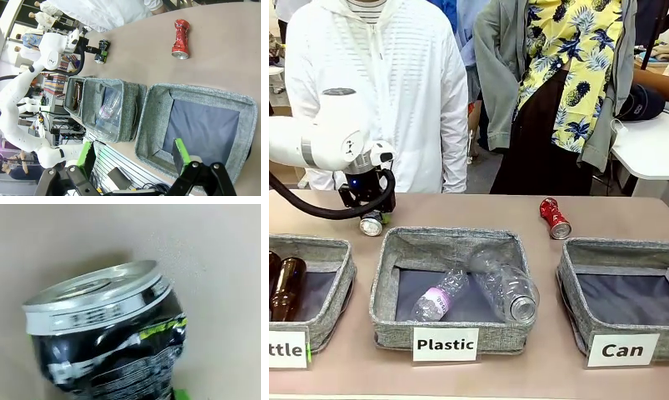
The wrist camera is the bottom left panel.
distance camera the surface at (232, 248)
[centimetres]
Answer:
Approximately 14.6 centimetres.
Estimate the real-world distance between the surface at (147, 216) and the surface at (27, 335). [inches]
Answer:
Approximately 3.1 inches.
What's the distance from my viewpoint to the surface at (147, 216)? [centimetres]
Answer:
Approximately 13.8 centimetres.
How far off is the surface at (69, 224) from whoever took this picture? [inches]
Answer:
Approximately 5.3 inches.
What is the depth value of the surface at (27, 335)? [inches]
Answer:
Approximately 5.6 inches.
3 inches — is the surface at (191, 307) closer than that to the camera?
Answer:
No.
